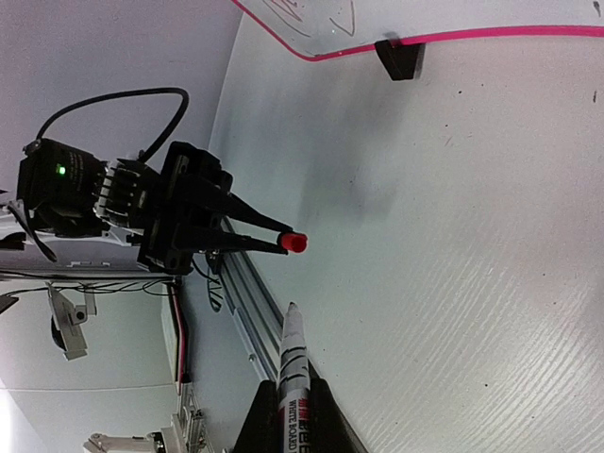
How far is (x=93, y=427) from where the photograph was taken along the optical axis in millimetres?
1501

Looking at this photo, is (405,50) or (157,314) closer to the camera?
(405,50)

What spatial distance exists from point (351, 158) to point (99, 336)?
1471 millimetres

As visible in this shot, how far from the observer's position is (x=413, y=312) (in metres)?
0.213

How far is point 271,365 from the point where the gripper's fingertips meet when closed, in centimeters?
30.1

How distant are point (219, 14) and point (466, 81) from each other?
56.9 cm

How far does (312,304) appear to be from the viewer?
1.056ft

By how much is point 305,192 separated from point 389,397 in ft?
0.700

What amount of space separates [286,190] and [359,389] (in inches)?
8.97

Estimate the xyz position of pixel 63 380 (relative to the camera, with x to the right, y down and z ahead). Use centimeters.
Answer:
(-120.4, 80.0, 126.2)

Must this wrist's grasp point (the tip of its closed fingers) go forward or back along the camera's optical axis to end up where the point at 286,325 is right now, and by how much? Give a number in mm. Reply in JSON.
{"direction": "forward", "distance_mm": 32}

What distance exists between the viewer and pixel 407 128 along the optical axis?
0.724 feet

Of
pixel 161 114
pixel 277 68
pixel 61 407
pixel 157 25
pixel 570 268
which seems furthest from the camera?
pixel 61 407

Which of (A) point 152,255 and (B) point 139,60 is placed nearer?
(A) point 152,255

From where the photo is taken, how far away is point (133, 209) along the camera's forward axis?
15.4 centimetres

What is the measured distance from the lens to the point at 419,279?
21.0 cm

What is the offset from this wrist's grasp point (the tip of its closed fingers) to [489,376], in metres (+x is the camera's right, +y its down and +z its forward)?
(0.113, 0.038, 0.063)

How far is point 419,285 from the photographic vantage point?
0.209m

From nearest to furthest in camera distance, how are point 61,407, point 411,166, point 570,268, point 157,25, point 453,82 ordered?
point 570,268 → point 453,82 → point 411,166 → point 157,25 → point 61,407

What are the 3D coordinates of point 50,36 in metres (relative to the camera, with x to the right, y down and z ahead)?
(-0.468, -0.364, 0.424)

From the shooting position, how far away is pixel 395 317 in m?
0.227

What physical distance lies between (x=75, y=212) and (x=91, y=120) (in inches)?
17.81

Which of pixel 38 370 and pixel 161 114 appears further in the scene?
pixel 38 370

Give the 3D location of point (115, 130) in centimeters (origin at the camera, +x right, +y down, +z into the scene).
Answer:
(-37.3, -19.9, 58.5)

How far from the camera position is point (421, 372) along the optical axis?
201mm

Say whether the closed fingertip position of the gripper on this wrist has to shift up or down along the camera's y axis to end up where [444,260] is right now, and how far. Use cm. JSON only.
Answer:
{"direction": "up", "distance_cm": 2.9}

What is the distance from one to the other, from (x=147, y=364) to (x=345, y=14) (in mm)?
1709
